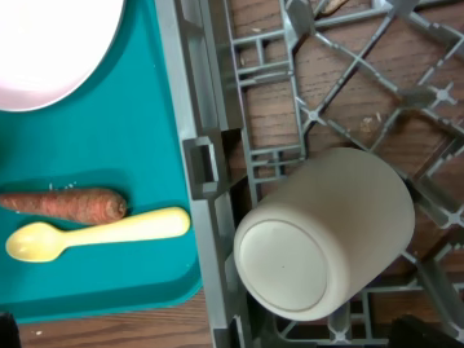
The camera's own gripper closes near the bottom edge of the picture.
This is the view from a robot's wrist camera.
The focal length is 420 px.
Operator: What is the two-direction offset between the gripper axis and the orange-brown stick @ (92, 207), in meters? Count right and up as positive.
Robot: (-0.080, -0.072)
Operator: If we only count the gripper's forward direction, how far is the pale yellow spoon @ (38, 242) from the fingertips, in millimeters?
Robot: 215
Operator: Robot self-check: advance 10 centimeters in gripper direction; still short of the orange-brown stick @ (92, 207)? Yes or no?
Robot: yes
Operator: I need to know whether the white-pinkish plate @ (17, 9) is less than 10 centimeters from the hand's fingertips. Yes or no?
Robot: no
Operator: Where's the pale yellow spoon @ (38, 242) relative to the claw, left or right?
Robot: left
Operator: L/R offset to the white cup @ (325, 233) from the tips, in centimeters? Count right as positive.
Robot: 5.0
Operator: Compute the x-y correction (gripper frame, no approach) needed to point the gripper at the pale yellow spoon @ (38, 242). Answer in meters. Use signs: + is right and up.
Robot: (-0.134, -0.115)
